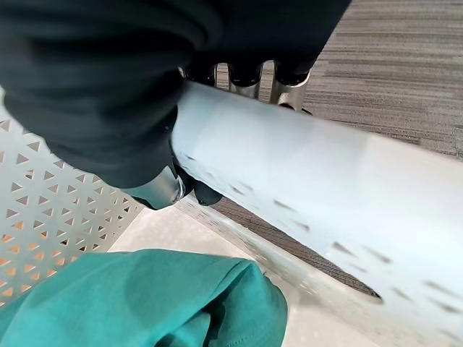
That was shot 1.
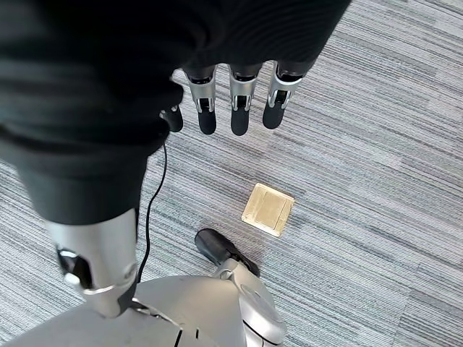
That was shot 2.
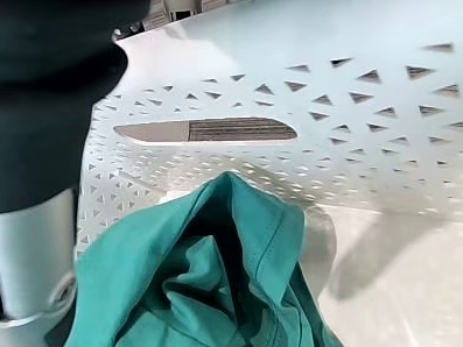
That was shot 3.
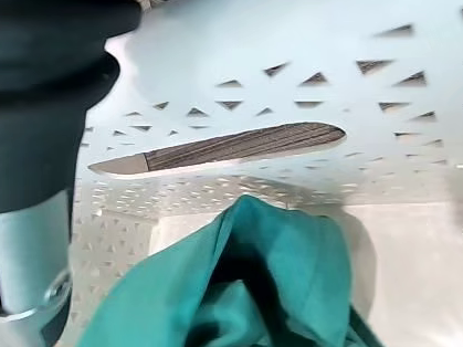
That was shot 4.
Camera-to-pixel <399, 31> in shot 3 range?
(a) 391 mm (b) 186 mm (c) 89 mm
(c) 89 mm
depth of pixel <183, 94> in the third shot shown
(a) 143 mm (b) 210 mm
(a) 143 mm
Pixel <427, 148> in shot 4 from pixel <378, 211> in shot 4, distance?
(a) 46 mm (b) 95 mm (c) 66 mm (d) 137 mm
(b) 95 mm
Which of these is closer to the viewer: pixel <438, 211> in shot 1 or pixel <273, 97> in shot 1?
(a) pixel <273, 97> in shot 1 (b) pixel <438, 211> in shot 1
(b) pixel <438, 211> in shot 1
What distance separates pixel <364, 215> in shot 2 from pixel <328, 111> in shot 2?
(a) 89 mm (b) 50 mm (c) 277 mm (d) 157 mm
(c) 277 mm
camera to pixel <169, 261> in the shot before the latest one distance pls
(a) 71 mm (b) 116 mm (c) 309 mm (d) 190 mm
(d) 190 mm
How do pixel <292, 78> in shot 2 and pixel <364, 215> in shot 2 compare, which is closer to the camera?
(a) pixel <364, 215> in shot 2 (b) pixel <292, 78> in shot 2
(b) pixel <292, 78> in shot 2
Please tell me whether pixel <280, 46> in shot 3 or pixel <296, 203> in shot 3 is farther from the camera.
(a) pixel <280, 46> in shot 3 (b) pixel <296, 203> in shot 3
(b) pixel <296, 203> in shot 3
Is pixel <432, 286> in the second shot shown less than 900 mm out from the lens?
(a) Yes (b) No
(a) Yes
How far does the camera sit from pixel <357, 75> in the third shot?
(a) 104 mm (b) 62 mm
(a) 104 mm
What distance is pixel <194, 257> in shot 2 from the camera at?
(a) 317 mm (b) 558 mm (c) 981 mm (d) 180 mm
(b) 558 mm
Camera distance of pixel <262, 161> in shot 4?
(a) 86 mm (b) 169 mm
(b) 169 mm
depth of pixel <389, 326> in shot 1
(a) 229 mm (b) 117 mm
(b) 117 mm
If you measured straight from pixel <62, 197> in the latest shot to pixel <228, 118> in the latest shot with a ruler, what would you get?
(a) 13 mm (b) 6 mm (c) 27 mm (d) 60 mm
(d) 60 mm
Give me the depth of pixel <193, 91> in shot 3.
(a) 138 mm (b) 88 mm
(a) 138 mm
